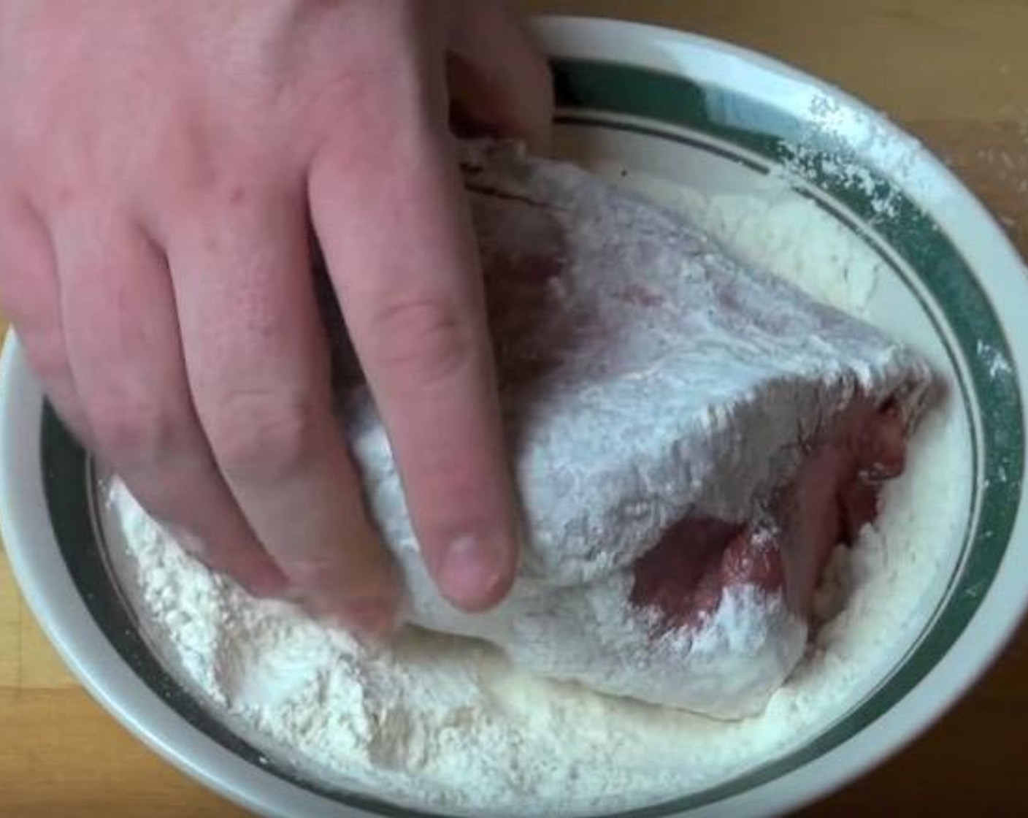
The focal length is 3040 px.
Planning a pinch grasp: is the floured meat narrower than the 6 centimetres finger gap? Nope.
